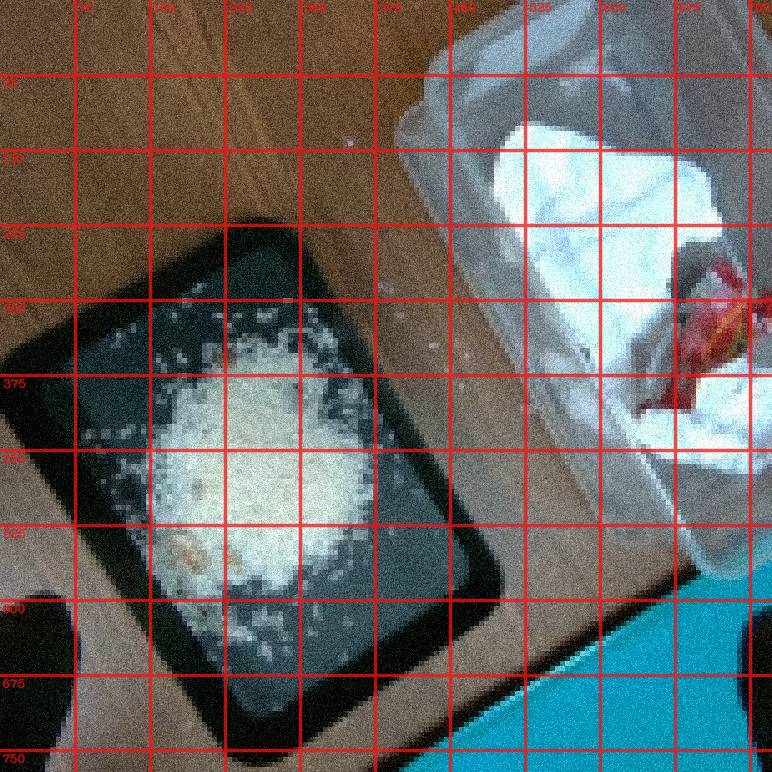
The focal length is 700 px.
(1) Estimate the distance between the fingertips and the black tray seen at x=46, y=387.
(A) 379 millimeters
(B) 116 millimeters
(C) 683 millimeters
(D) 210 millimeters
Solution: (A) 379 millimeters
